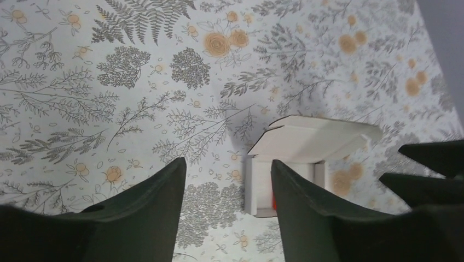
Taken left-right from the claw, the box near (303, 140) is located 0.095 meters to the right.
The box is at a depth of 0.310 meters.
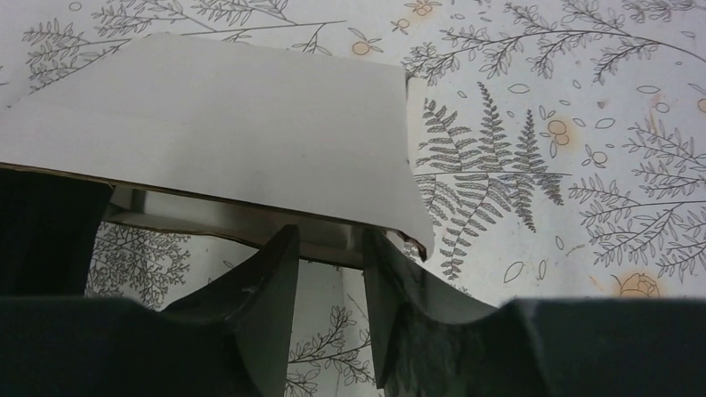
Taken left-right from the claw, the paper box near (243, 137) is located 0.024 meters to the left.
The paper box is at a depth of 0.107 meters.
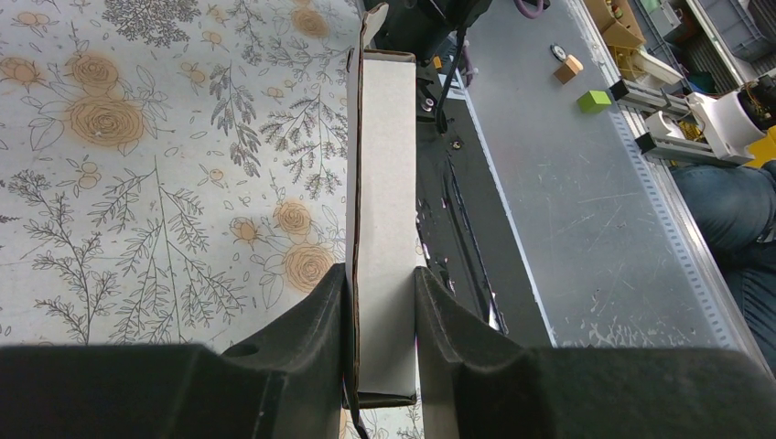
Taken left-right from the claw, the paper box near (381, 261) is located 0.001 meters to the left.
The paper box near (381, 261) is at a depth of 0.139 meters.
